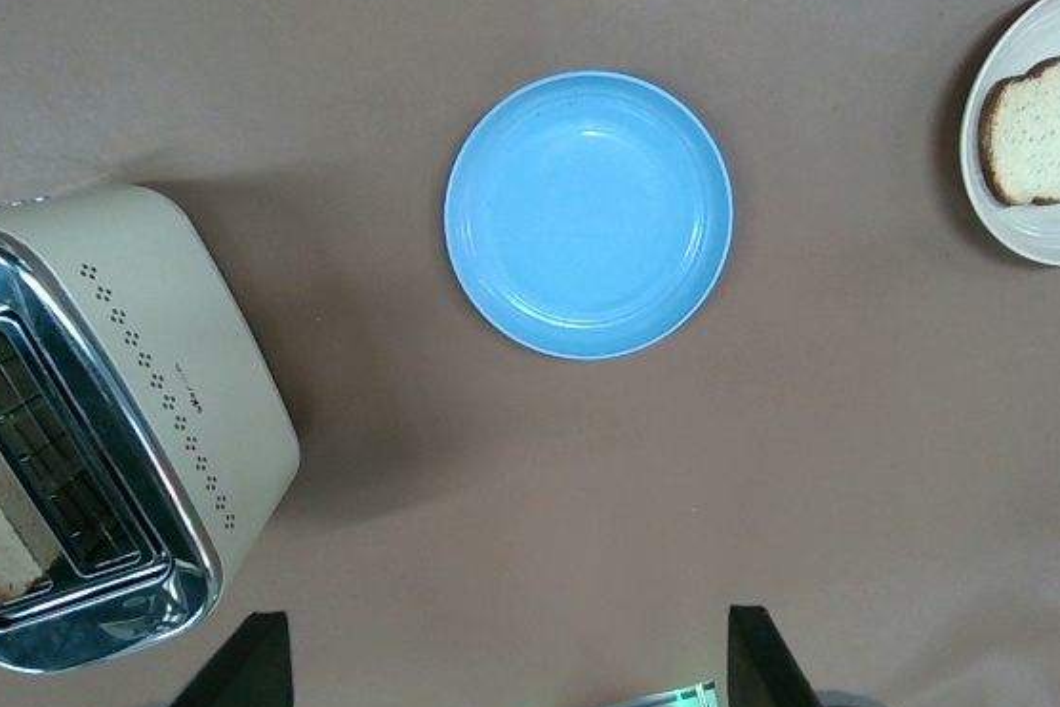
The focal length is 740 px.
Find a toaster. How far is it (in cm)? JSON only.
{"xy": [117, 374], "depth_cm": 37.1}
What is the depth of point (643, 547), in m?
0.62
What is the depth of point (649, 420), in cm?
58.3
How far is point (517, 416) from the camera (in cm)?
57.6
